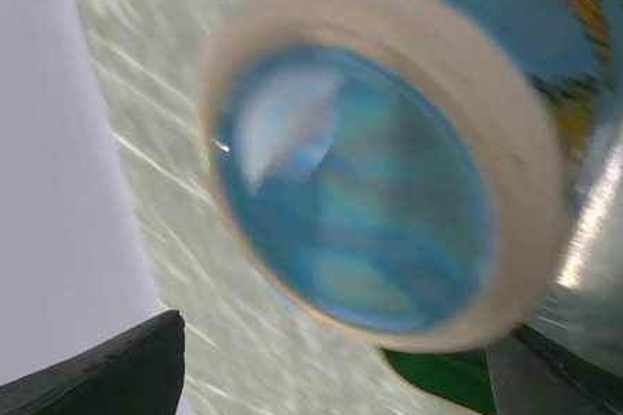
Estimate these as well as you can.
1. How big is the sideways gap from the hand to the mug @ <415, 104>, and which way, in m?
Right 0.015m
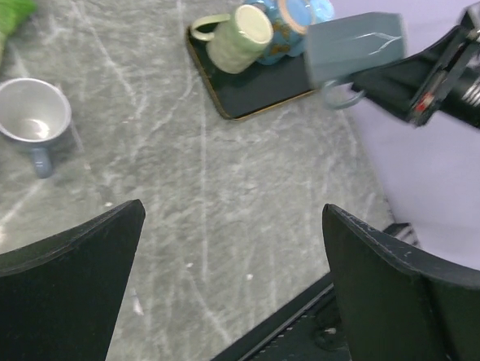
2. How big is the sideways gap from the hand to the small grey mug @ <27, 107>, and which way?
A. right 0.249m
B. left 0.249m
B
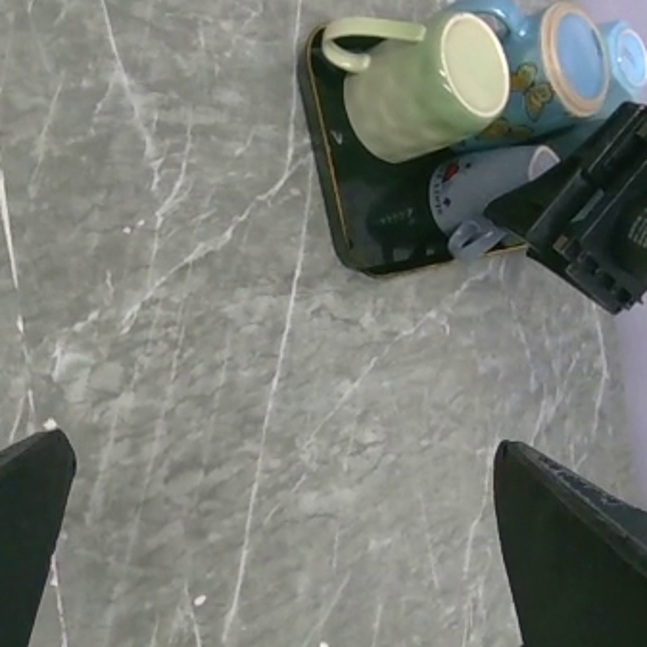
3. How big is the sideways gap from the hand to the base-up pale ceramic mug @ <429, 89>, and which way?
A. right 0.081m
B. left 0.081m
A
